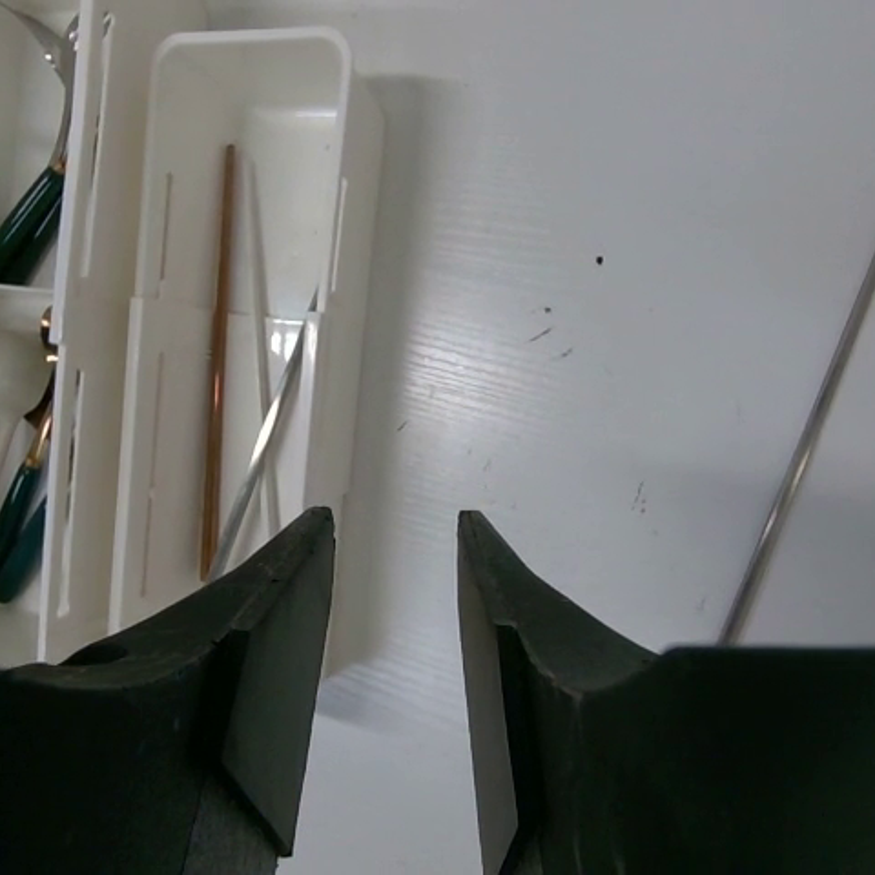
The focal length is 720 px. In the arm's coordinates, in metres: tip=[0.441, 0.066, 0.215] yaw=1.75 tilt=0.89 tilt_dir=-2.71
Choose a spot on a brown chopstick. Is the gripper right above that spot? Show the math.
Brown chopstick: pixel (212, 487)
Spot straight below the gripper: (537, 464)
Error right in the picture ≈ -0.170 m
Error up in the picture ≈ -0.015 m
Picture right, in the arm's axes = (cos(yaw), sin(yaw)) = (cos(1.75), sin(1.75)) = (-0.178, 0.984)
Picture up, in the arm's axes = (-sin(yaw), cos(yaw)) = (-0.984, -0.178)
Move = error right × picture right + error up × picture up = -0.170 × (-0.178, 0.984) + (-0.015) × (-0.984, -0.178) = (0.045, -0.165) m
Goal = tip + move = (0.441, 0.066) + (0.045, -0.165) = (0.486, -0.099) m
Length of the move = √(0.045² + (-0.165)²) = 0.171 m
Lined up (within 0.02 m)? 0.171 ≥ 0.02, so no
